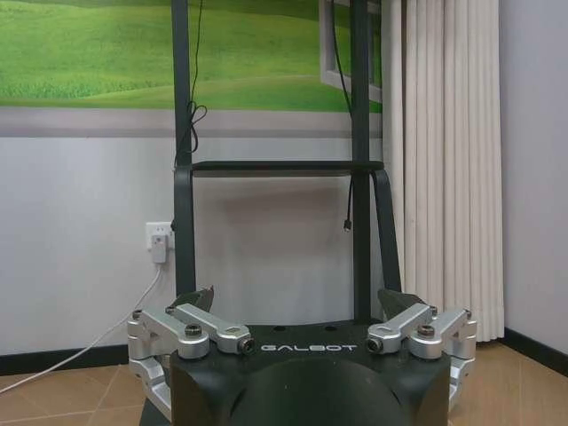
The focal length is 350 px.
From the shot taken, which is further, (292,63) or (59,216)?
(292,63)

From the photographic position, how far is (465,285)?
1.105m

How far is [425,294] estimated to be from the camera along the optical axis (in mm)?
1070

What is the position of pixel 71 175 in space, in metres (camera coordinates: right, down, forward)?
(-0.618, -0.118, 1.019)

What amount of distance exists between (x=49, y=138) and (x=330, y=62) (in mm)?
895

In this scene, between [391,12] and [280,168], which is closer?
[280,168]

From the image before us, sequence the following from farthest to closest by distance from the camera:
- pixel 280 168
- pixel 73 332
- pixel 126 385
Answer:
pixel 73 332 > pixel 126 385 > pixel 280 168

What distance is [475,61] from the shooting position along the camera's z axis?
1078 millimetres

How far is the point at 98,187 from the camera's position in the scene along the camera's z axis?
103.5 cm

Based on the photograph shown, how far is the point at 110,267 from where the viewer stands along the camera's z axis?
105.2 cm

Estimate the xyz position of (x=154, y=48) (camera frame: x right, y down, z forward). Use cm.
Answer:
(-37.8, -50.4, 104.0)

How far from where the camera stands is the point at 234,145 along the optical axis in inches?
43.34

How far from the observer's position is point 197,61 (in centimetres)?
106.3

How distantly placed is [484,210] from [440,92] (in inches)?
15.73

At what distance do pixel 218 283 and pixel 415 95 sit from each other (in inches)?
33.33

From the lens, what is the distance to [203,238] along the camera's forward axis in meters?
1.099

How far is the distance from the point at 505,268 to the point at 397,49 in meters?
0.799
